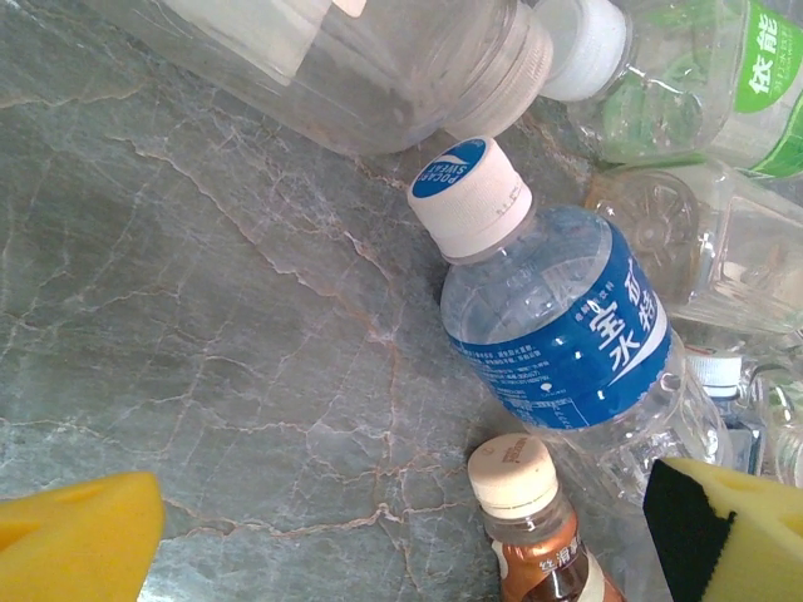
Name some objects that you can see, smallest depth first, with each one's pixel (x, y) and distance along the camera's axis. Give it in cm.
clear plastic bottle: [361, 77], 10.7 cm
clear plastic bottle: [552, 309], 13.3 cm
clear plastic bottle: [656, 80], 16.4 cm
clear plastic bottle: [719, 247], 17.4 cm
green label plastic bottle: [769, 88], 17.5 cm
clear plastic bottle: [532, 527], 18.0 cm
clear plastic bottle: [719, 373], 21.9 cm
clear plastic bottle: [776, 391], 23.7 cm

